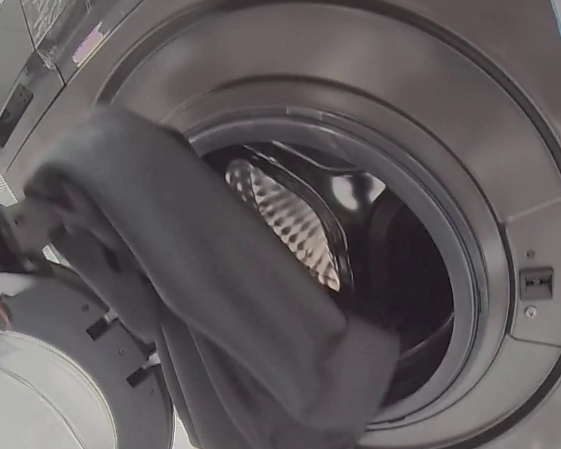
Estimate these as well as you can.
between the spot at pixel (70,80) and the spot at pixel (402,296) which is further from camera Answer: spot at pixel (402,296)
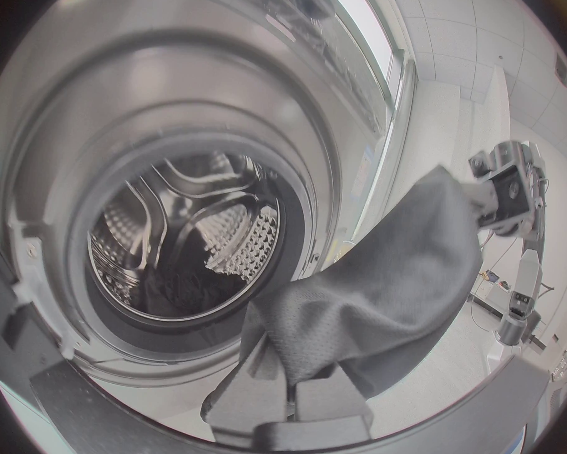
between the spot at pixel (207,107) and the spot at pixel (164,227) which is further from camera Answer: spot at pixel (164,227)
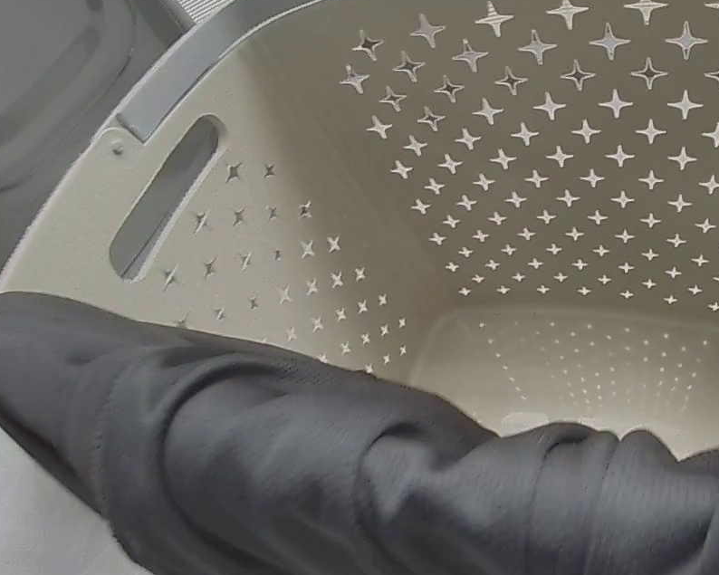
between the spot at pixel (637,249) and the basket at pixel (632,130) which is further from camera Answer: spot at pixel (637,249)
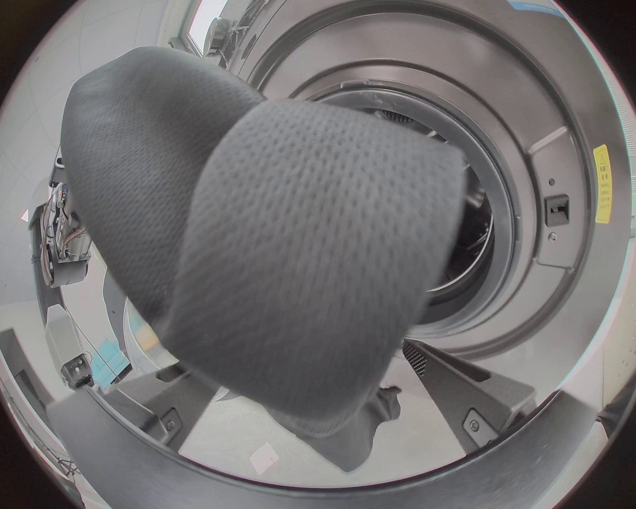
between the spot at pixel (432,316) and the spot at pixel (463,146) which is further from camera Answer: spot at pixel (432,316)
